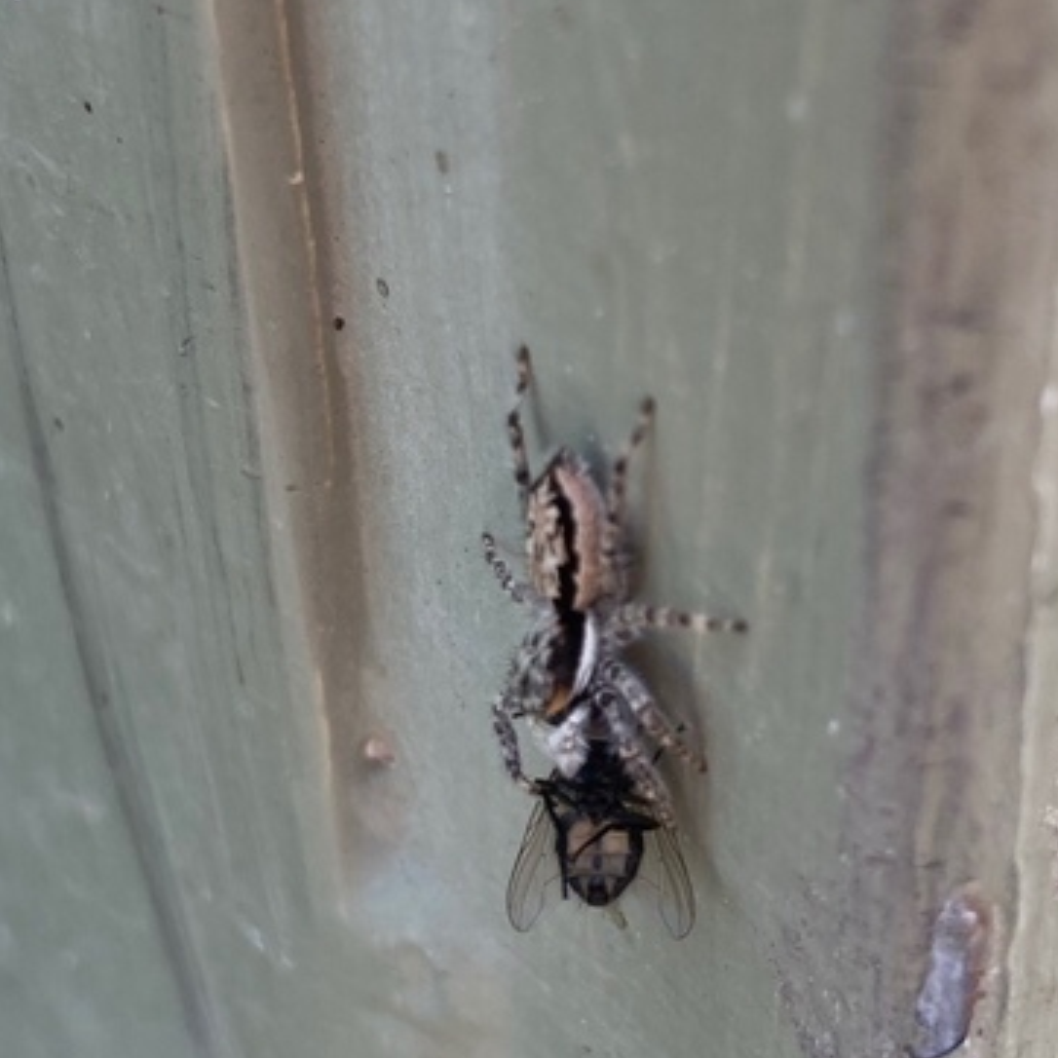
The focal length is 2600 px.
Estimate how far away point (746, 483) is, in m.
0.085
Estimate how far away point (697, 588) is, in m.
0.089
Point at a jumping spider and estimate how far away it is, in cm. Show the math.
Position in the image: (588, 679)
Edge pixels: (524, 346), (606, 907)
Span in pixels = √((606 - 524)² + (907 - 346)²) = 567 px
Actual span ≈ 2.1 cm
Distance from the camera = focal length · actual span / span in pixels = 2600 · 2.1 / 567 = 9.6 cm
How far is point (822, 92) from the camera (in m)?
0.076
